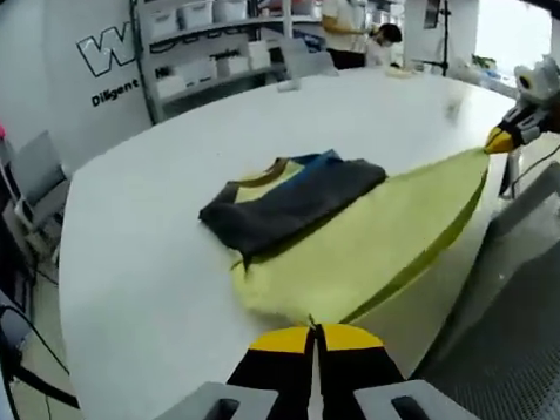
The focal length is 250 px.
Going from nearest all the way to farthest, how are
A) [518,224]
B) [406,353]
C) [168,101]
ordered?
[406,353] → [518,224] → [168,101]

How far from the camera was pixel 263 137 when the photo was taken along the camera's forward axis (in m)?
0.669

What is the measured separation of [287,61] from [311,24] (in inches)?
92.87

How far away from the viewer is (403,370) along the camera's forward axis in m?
0.195

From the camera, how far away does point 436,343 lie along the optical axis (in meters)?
0.208

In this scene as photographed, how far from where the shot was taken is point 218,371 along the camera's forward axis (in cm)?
22.6

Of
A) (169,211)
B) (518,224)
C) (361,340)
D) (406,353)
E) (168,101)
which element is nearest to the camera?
(361,340)

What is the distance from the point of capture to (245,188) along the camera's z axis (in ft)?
1.438

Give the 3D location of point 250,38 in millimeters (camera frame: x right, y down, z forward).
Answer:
(-455, -2164, 2612)

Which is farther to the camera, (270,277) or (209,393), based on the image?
(270,277)

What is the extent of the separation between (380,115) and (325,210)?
0.553m

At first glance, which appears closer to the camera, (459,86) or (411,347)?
(411,347)

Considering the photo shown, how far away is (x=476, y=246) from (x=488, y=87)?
336.2cm

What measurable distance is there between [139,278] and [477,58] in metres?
4.515

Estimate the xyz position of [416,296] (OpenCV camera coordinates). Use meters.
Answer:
(0.162, 0.106, 0.257)

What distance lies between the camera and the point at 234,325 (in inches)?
10.60

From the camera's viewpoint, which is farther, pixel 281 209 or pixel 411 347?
pixel 281 209

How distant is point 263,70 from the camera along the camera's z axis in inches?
92.20

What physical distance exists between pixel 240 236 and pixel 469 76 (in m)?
3.532

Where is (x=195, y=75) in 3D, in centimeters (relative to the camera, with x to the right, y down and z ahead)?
(-87.0, -129.4, 209.2)

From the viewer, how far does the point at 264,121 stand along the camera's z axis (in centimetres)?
78.2

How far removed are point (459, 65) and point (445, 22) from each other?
55.75 inches

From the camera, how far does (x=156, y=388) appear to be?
0.208m
